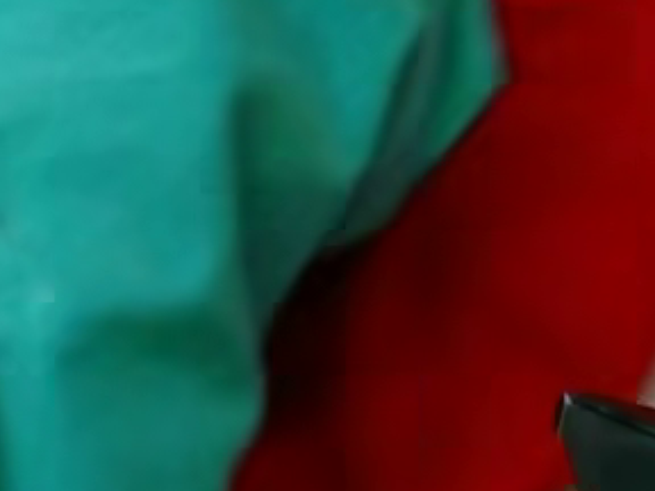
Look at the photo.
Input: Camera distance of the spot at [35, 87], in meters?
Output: 0.092 meters.
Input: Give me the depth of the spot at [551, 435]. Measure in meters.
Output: 0.119 meters.
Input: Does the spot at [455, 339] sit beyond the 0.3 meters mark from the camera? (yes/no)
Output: No.
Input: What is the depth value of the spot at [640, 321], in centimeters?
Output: 12.4 centimeters.
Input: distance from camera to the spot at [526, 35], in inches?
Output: 5.6 inches.
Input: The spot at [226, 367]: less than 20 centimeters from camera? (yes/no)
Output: Yes.
